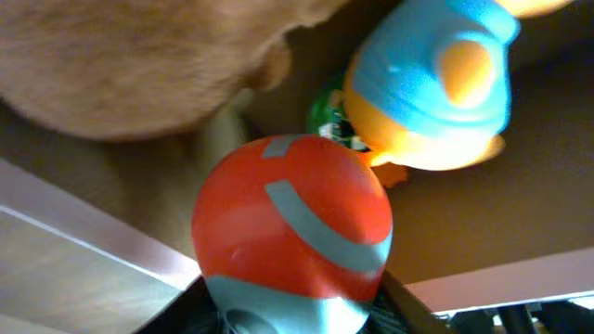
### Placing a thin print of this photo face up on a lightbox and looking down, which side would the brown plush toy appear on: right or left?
left

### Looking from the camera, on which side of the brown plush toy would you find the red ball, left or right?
right

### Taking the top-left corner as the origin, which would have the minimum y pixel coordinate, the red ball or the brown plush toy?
the brown plush toy

